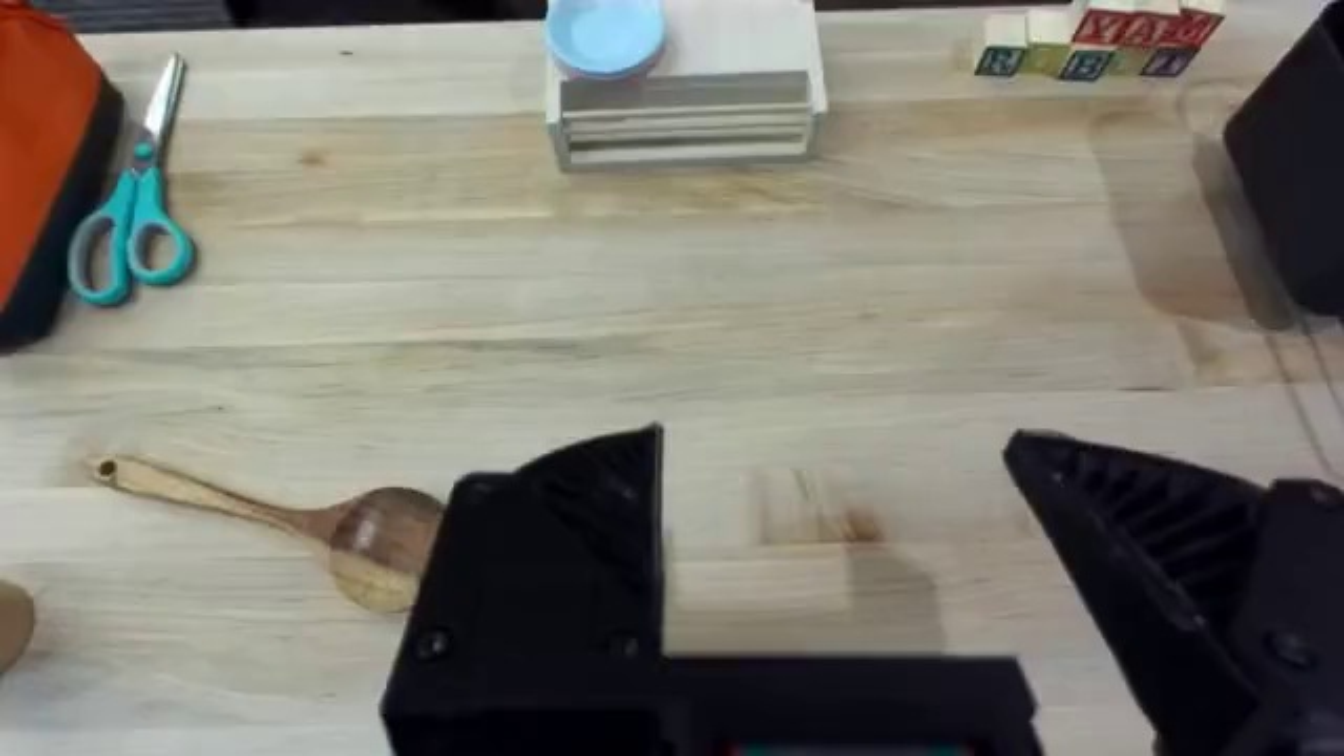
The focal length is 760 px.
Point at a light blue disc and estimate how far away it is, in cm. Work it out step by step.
Position in the image: (605, 32)
Endpoints: (547, 39), (664, 39)
Span in the image = 664 − 547 = 117 px
True span ≈ 7.8 cm
Distance = focal length × true span / span in the image = 760 × 7.8 / 117 = 50.7 cm
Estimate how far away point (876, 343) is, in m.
0.496
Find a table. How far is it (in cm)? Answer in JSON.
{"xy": [694, 316], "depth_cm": 50.5}
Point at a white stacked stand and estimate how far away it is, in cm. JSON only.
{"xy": [683, 95], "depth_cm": 51.5}
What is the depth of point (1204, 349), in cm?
49.0
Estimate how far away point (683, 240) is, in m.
0.525
